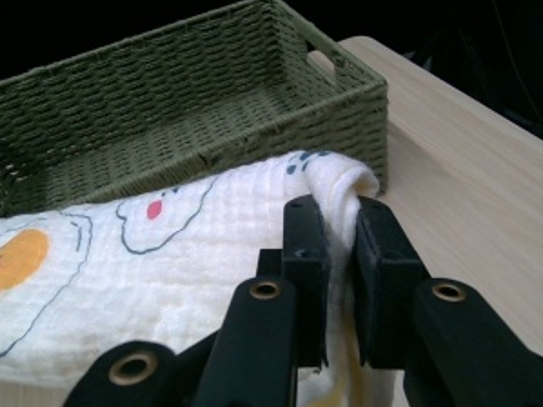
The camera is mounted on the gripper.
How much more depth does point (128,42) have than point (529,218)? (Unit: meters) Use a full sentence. Measured from the camera, point (128,42) sits behind point (529,218) by 0.122 m.
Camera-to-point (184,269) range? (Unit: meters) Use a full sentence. The distance from the camera to point (184,269) is 0.156 m.
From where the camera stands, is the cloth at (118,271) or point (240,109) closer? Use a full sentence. Looking at the cloth at (118,271) and point (240,109), what sits nearer the lens is the cloth at (118,271).
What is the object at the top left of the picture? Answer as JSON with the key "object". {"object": "basket"}
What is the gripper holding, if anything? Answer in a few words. A white patterned cloth
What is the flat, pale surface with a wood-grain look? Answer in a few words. A tabletop
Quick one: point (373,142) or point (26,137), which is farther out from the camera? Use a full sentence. Of point (26,137) and point (373,142), the one farther from the camera is point (26,137).
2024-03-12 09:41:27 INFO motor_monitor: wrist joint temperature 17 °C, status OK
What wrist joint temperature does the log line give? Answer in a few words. 17 °C
